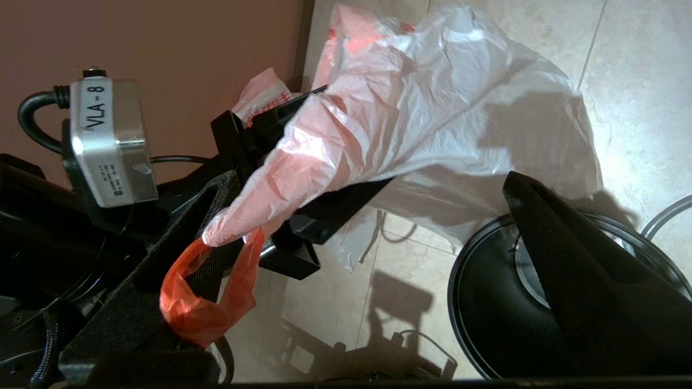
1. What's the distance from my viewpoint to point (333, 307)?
~35.7 in
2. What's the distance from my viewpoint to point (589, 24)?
~23.0 in
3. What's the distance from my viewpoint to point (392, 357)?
~32.5 in
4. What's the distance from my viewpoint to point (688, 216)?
~21.1 in
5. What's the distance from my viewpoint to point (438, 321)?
~29.9 in
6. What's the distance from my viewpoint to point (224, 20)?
~27.1 in
